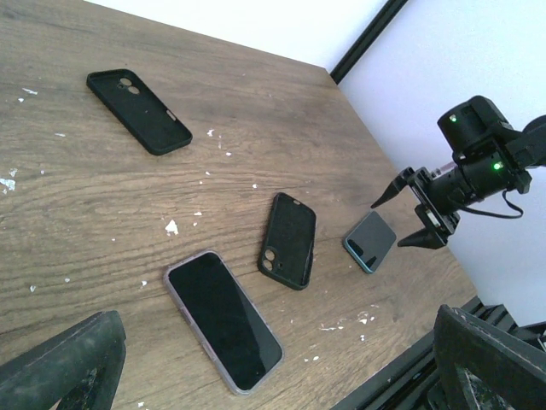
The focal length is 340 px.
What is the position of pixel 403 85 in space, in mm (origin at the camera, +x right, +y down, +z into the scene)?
(330, -315, 859)

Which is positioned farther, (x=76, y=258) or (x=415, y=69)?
(x=415, y=69)

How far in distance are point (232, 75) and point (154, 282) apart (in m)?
0.468

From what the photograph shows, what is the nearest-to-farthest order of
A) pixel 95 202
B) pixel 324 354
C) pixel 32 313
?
pixel 32 313
pixel 95 202
pixel 324 354

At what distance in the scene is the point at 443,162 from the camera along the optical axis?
0.799 m

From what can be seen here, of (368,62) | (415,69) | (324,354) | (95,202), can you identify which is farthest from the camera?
(368,62)

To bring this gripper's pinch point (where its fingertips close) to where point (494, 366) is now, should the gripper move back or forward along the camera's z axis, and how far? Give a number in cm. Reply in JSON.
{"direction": "back", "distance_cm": 2.6}

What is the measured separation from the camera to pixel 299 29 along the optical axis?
0.807m

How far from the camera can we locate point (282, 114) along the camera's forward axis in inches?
27.04

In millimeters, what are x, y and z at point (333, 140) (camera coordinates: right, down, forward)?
(125, -149, 740)

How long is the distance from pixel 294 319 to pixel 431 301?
31.4cm

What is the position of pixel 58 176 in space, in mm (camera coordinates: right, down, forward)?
(-234, -34, 356)

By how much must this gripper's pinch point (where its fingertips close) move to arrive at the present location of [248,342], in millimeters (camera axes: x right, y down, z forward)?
(-30, 109, 260)

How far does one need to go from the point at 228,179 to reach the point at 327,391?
30.5 centimetres

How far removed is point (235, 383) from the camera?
0.324 meters

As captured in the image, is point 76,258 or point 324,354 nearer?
point 76,258

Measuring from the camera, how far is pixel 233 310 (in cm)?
36.8

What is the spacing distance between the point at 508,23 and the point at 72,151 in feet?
2.756

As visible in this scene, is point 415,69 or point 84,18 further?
point 415,69

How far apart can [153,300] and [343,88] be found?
859mm

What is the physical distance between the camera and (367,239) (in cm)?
58.7

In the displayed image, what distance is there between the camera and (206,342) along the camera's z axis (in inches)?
13.05

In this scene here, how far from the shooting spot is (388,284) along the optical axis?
559 millimetres

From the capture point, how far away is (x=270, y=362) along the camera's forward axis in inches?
14.01

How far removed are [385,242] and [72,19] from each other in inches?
24.92

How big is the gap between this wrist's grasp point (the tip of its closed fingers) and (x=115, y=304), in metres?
0.275

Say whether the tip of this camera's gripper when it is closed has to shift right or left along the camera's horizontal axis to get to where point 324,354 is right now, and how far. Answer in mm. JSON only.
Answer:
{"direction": "right", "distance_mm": 59}
